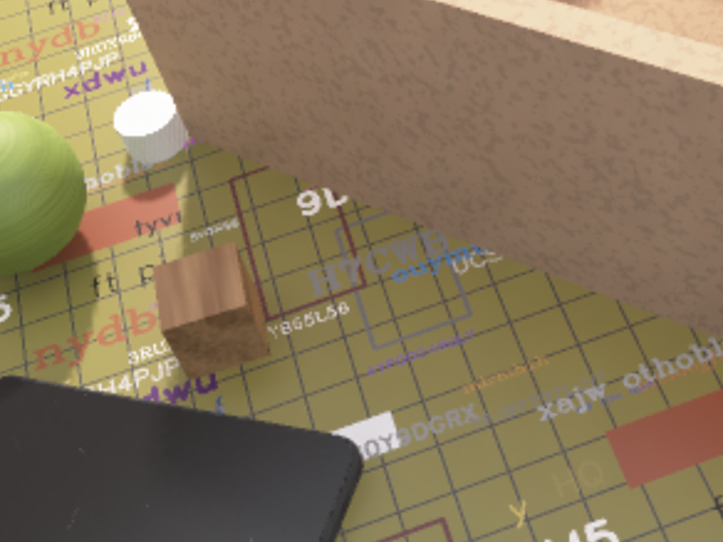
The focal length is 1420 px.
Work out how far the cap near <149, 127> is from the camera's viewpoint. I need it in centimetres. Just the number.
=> 56.6
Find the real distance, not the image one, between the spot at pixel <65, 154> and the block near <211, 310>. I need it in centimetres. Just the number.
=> 9.5
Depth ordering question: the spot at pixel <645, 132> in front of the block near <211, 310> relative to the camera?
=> Yes.
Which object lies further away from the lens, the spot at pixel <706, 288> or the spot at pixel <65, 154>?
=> spot at pixel <65, 154>
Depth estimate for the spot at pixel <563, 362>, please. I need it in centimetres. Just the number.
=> 47.1
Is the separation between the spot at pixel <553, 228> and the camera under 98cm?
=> Yes.
